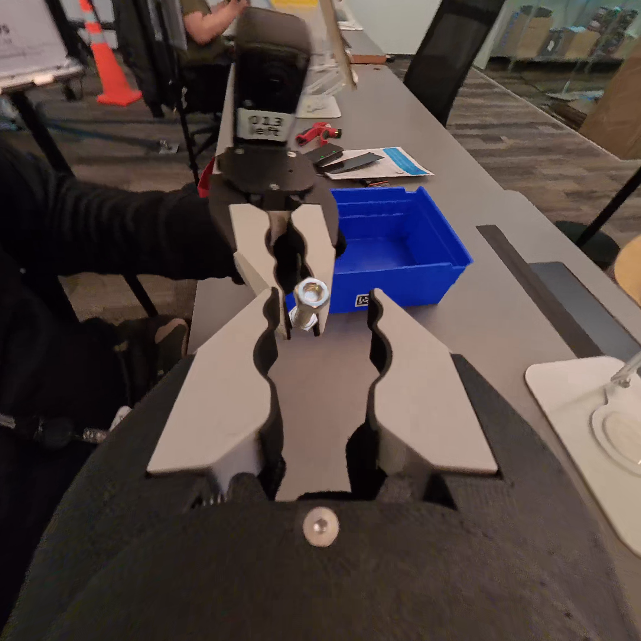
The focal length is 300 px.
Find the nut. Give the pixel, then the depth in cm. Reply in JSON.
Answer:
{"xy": [303, 320], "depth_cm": 17.5}

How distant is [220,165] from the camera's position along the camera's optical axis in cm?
22.0

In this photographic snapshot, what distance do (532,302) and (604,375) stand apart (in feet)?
0.486

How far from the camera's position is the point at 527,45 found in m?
3.792

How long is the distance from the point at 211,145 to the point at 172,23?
1068 millimetres

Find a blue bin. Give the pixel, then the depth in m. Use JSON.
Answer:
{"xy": [393, 249], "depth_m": 0.590}

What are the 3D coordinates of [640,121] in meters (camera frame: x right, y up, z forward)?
(2.499, 1.557, 2.290)

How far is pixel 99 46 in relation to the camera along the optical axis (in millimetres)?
2588

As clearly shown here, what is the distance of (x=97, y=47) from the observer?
8.501 feet

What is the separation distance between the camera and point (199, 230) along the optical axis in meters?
0.324

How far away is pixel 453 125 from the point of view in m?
2.853

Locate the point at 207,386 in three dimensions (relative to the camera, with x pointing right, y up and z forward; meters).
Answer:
(-0.030, -0.018, 0.081)

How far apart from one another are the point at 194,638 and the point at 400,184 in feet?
2.845

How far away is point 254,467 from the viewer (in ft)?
0.234

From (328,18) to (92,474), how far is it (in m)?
1.279

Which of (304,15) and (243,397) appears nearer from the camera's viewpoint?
(243,397)

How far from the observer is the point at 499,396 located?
3.07 inches

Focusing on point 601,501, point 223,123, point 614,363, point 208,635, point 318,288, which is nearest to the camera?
point 208,635

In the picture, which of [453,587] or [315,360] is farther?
[315,360]
